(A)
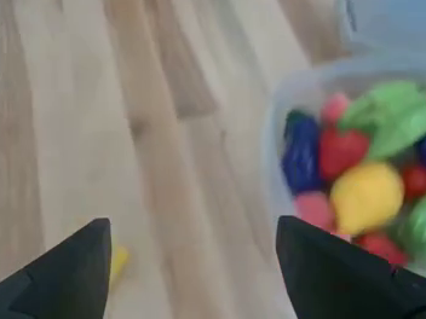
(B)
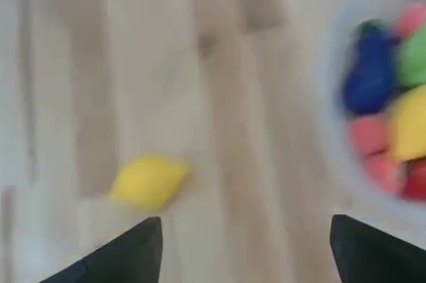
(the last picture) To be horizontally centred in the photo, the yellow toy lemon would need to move right.
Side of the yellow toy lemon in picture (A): right.
